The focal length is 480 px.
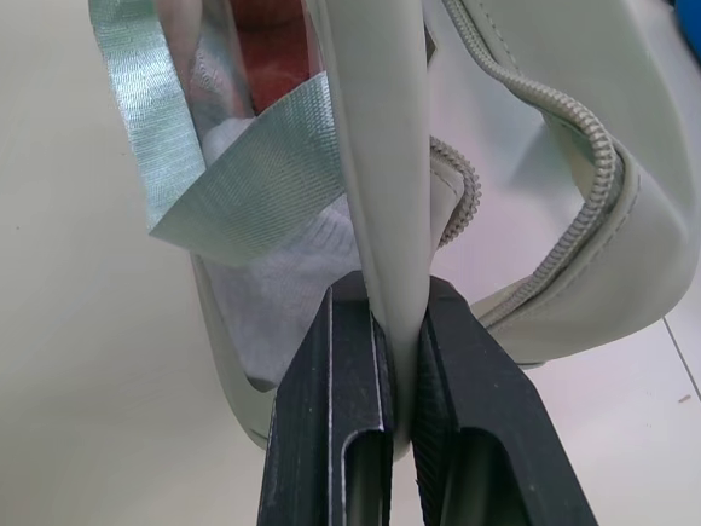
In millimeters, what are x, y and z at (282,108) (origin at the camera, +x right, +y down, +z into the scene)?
(-12, -27, 83)

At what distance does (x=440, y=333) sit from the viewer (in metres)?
0.066

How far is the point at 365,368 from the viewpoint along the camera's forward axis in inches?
2.45

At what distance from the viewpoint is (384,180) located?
0.066m

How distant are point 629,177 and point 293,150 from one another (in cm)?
5.8

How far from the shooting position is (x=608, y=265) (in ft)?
0.290

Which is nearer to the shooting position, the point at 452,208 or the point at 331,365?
the point at 331,365

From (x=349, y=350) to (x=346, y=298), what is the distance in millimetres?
11

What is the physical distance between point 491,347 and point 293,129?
51 millimetres

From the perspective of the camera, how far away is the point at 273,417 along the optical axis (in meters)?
0.060

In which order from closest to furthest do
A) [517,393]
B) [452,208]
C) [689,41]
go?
[517,393]
[452,208]
[689,41]

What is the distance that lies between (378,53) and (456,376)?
44 mm

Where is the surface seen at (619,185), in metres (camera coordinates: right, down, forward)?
(0.045, -0.013, 0.080)

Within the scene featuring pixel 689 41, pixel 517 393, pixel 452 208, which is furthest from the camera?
pixel 689 41

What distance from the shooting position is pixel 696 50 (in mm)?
400

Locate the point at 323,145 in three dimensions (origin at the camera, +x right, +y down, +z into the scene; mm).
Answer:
(-5, -21, 86)

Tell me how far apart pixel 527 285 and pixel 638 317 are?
3.2cm

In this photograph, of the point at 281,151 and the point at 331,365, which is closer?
the point at 331,365

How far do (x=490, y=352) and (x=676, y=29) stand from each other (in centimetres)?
47.7

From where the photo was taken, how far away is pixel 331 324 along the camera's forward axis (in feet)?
0.224

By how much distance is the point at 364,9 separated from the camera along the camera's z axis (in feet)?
0.203

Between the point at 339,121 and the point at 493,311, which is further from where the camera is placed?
the point at 493,311

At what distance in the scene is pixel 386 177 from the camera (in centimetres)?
6.6
